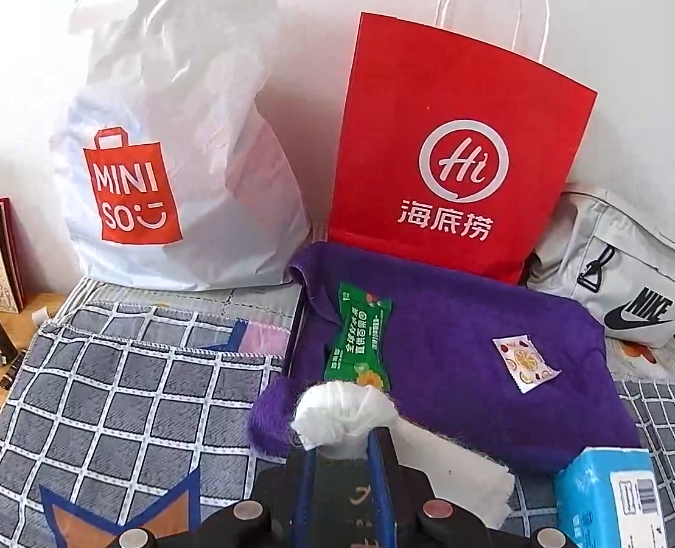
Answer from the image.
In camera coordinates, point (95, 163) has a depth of 25 centimetres.
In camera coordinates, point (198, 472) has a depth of 22 centimetres.
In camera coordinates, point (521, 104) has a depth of 28 centimetres.
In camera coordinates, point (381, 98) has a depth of 30 centimetres.
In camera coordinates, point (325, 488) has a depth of 17 centimetres.
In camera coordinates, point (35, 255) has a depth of 52 centimetres.
